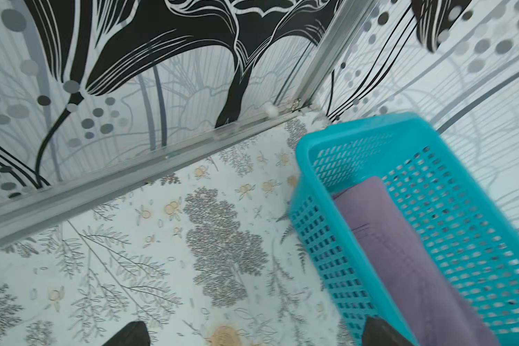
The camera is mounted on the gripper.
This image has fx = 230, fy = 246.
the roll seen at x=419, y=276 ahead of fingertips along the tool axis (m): 0.105
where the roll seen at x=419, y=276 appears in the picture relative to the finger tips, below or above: above
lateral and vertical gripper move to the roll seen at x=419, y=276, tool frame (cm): 16.4 to the right / 7.8 down
